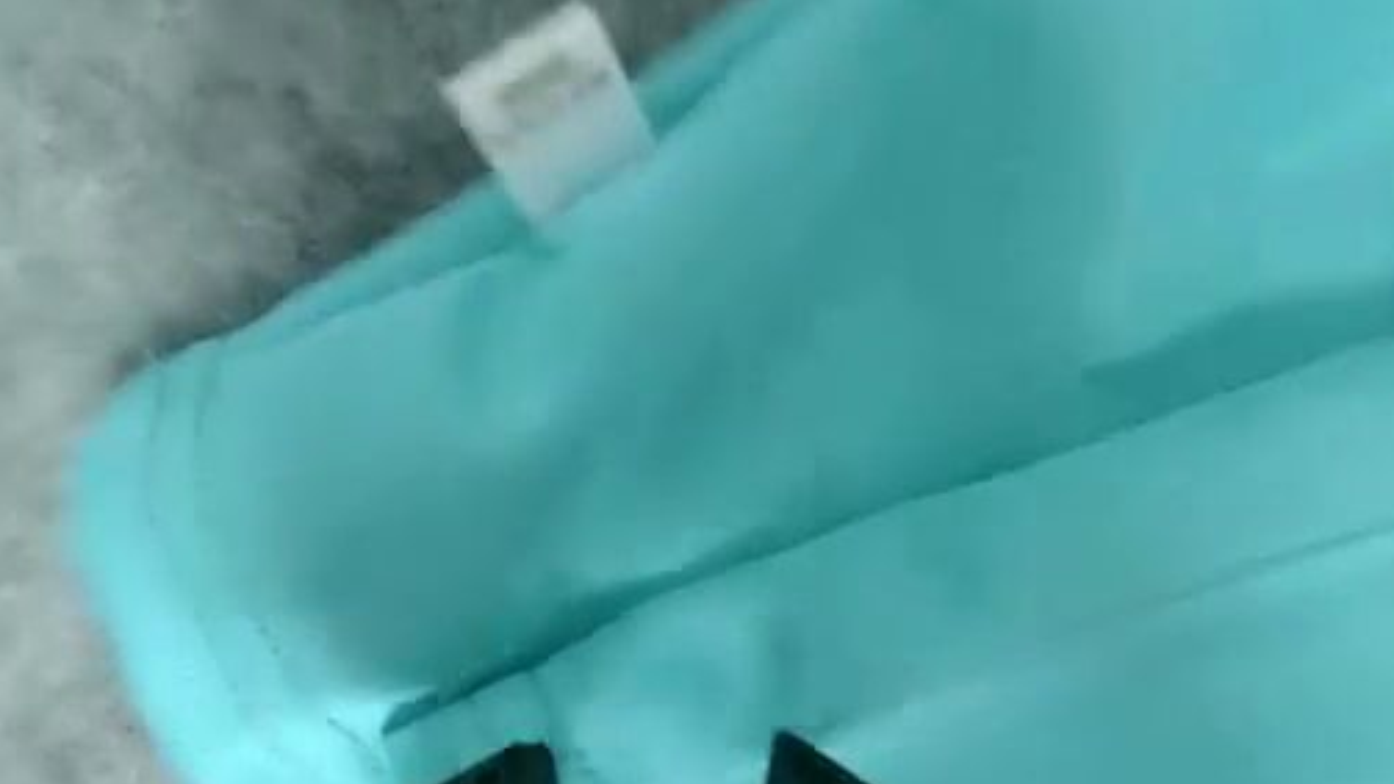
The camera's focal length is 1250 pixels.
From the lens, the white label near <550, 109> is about 12.5 centimetres away.
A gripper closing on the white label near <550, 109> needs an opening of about 1.6 centimetres.
